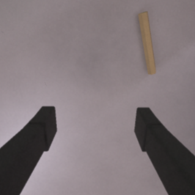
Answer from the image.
In terms of depth, which comes first from the camera: the surface at x=3, y=25 or the surface at x=90, y=153?
1: the surface at x=90, y=153
2: the surface at x=3, y=25
Answer: 2: the surface at x=3, y=25
In terms of depth, which comes first from the camera: the surface at x=35, y=29 or the surface at x=125, y=102?
1: the surface at x=35, y=29
2: the surface at x=125, y=102
Answer: 1: the surface at x=35, y=29
What depth would a depth sensor at the camera report for the surface at x=163, y=30?
1: 71.3 cm
2: 16.6 cm
3: 34.3 cm
Answer: 2: 16.6 cm
How much distance lies between the surface at x=8, y=38 and the surface at x=163, y=30, point to point?
1: 46.4 cm
2: 16.5 cm
3: 27.6 cm
Answer: 2: 16.5 cm
Distance of the surface at x=8, y=38 from the lens?
1: 16.5 cm
2: 28.3 cm
Answer: 1: 16.5 cm
I'd like to know the distance between the surface at x=90, y=153 and the surface at x=35, y=29.
1: 11.3 cm
2: 17.9 cm
Answer: 2: 17.9 cm
The surface at x=48, y=71 is how far from the camera?
1: 18.1 cm
2: 12.0 cm
Answer: 1: 18.1 cm
